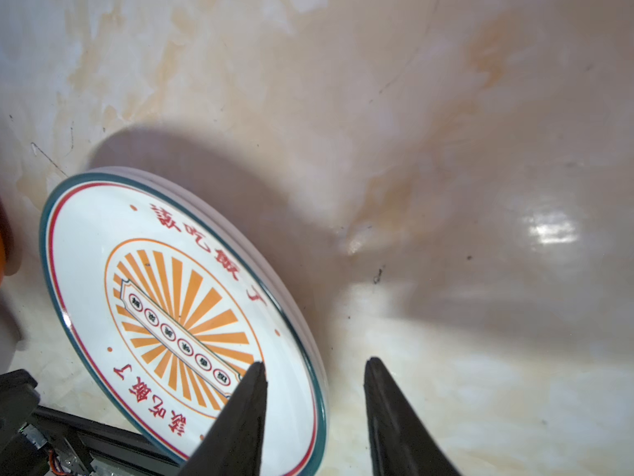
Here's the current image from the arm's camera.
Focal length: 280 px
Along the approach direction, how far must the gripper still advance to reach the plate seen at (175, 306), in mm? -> 50 millimetres.
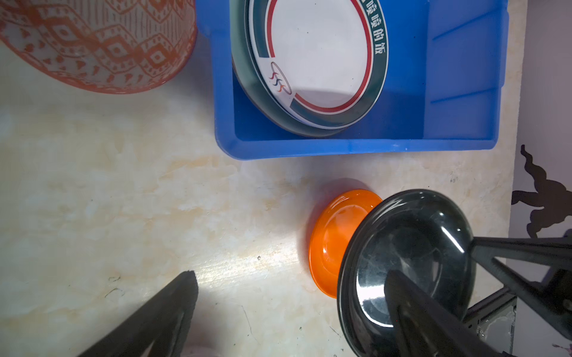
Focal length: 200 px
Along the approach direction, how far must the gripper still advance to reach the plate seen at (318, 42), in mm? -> 206 millimetres.
